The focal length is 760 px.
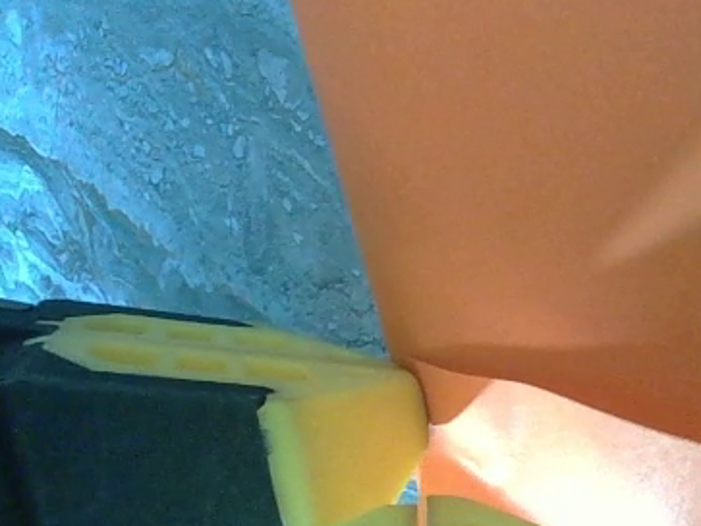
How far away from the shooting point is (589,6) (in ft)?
0.31

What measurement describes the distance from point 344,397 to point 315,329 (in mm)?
42

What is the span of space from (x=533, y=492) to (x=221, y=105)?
100 millimetres

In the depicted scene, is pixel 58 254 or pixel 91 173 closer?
pixel 91 173

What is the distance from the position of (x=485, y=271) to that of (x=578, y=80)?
0.04m

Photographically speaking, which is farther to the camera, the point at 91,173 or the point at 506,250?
the point at 91,173

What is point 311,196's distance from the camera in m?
0.15

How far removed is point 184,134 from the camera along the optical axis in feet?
0.58

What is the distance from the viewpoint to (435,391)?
0.446ft

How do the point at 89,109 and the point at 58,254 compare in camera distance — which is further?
the point at 58,254

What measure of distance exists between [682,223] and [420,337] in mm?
55

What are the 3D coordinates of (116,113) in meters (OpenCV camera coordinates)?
(-0.060, -0.039, 0.199)

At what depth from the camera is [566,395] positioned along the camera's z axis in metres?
0.11

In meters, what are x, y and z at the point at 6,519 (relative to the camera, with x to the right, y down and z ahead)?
(-0.046, 0.035, 0.107)

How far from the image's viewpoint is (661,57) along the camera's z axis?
0.294ft

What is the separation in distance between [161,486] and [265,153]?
2.89 inches

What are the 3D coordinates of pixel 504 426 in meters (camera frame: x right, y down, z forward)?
(0.026, 0.027, 0.126)

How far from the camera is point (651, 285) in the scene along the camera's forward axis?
0.324ft

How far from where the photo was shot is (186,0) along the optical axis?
16.2cm

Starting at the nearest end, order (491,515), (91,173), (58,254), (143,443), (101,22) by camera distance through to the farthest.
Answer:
1. (491,515)
2. (143,443)
3. (101,22)
4. (91,173)
5. (58,254)

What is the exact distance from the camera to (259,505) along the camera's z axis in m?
0.11

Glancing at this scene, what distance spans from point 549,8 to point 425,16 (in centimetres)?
2.2

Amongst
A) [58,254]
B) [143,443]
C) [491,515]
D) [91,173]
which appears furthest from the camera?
[58,254]
